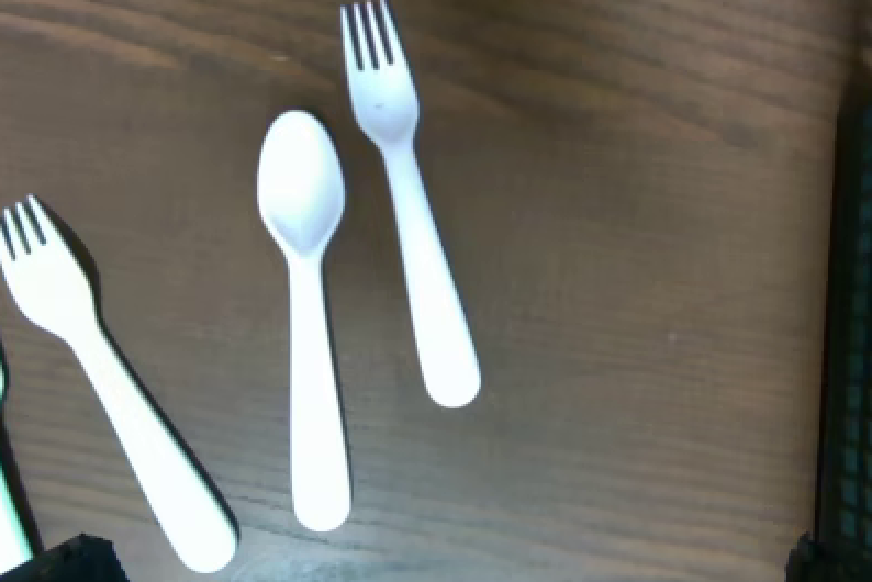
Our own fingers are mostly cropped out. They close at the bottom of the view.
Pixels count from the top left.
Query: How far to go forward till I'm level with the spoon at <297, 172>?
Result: Approx. 0.201 meters
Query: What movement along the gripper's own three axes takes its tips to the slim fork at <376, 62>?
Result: Left: 0.028 meters; up: 0.042 meters; forward: 0.228 meters
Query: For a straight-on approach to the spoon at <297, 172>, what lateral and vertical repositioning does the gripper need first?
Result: Left: 0.057 meters; up: 0.005 meters
